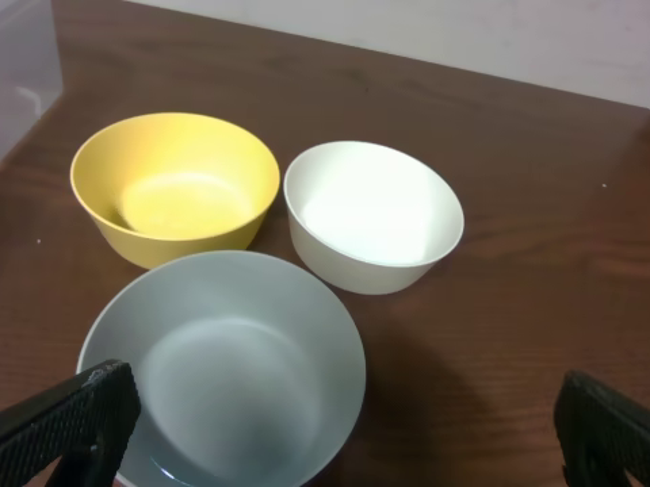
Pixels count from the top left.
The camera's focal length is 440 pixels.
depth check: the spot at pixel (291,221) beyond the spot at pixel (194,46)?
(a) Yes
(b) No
(b)
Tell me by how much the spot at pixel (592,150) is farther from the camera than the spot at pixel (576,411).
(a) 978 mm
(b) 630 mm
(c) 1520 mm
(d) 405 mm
(d)
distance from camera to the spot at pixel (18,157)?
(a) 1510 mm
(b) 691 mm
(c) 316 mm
(c)
